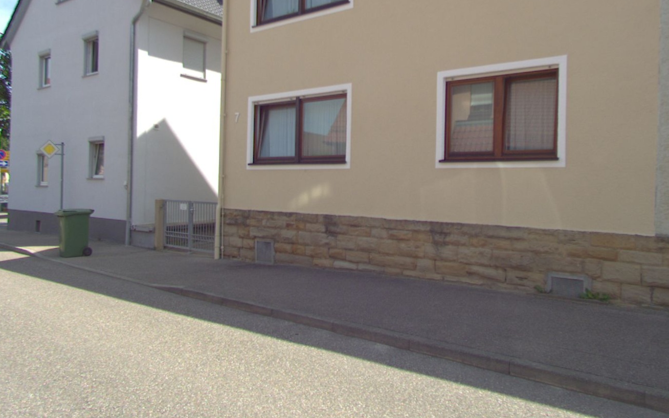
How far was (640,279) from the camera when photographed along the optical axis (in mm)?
6275

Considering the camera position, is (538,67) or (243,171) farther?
(243,171)

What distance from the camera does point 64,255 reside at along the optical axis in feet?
37.6

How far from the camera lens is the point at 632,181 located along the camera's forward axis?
6.35 metres

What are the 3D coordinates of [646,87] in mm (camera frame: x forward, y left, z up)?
(6238, -3834, 1450)

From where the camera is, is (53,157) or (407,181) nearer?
(407,181)

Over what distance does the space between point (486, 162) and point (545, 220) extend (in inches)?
46.7

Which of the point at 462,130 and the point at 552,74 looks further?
the point at 462,130

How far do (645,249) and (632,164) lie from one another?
102 cm

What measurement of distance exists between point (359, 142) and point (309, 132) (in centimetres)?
155

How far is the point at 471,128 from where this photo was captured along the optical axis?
26.6ft

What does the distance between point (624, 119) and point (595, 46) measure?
3.37 feet

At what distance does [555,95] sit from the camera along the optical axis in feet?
23.9

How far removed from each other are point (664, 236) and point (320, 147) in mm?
5815

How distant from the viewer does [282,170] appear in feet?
32.7

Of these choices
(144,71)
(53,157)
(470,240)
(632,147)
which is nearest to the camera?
(632,147)

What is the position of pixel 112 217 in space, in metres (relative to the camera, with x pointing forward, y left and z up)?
(13.92, 6.07, -0.23)

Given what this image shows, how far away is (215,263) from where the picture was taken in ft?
36.3

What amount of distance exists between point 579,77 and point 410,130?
2596 mm

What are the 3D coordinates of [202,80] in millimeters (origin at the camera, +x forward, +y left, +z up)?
(15104, 3984, 3764)

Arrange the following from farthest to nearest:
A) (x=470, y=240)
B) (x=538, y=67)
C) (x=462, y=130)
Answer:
(x=462, y=130)
(x=470, y=240)
(x=538, y=67)

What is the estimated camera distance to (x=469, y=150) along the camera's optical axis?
817 centimetres

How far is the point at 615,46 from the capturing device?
6.41 m
